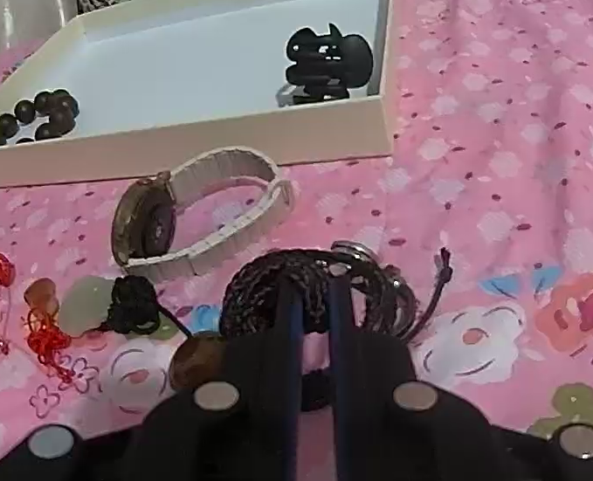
<question>am i right that the spot at <425, 427> is further from camera than the spot at <465, 232></question>
<answer>No</answer>
<question>is there a watch here</question>
<answer>Yes</answer>
<question>What's the z-distance of the spot at <420, 220> from the camera?</question>
<answer>Approx. 22.1 cm</answer>
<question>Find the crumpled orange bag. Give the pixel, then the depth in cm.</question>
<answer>Not in view</answer>
<question>Point to the pale smooth stone pendant, then give the depth in cm.</question>
<answer><88, 304>, 22.7 cm</answer>
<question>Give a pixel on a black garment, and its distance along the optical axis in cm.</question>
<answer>No black garment visible</answer>
